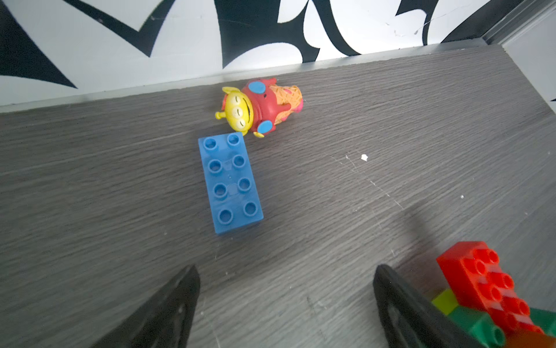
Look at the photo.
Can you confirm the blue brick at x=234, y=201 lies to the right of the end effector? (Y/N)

N

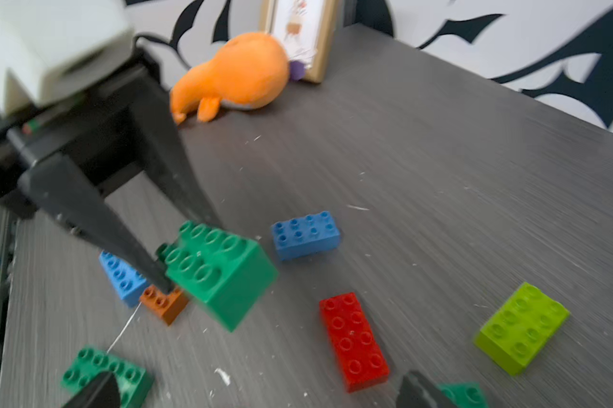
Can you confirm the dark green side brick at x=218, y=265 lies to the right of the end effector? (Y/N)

N

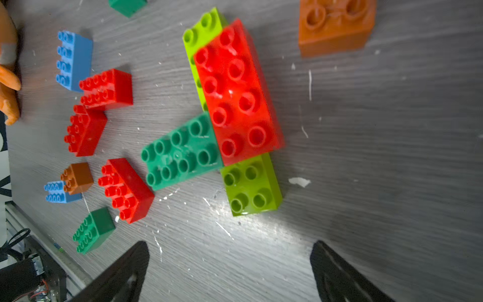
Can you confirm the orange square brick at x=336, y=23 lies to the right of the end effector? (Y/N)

Y

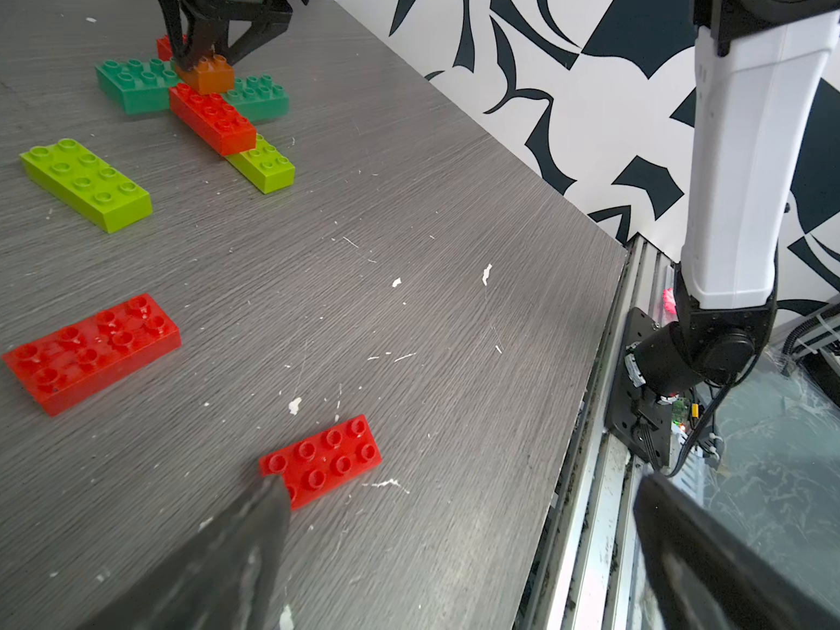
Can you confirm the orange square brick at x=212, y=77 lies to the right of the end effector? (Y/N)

N

